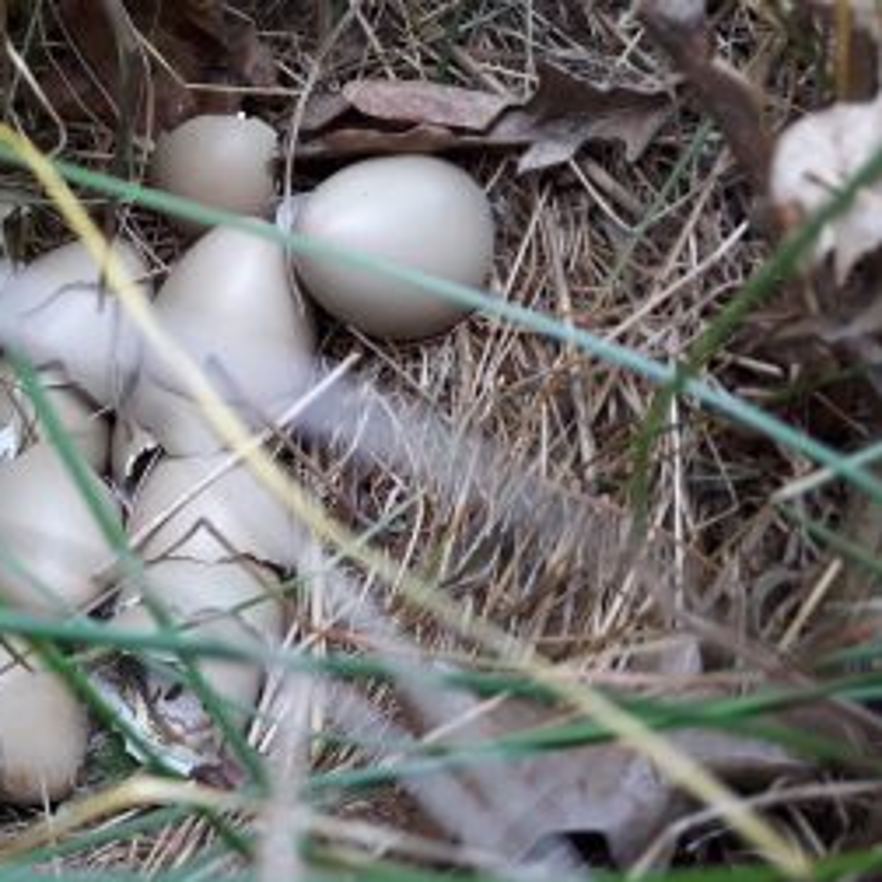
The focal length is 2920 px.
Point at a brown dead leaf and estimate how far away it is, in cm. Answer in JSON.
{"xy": [481, 120], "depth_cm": 54.5}
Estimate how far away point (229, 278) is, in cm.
54.5
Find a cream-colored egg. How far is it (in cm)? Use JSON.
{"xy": [229, 337], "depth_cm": 54.1}
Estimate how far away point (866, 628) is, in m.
0.441
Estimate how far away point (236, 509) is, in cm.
53.9
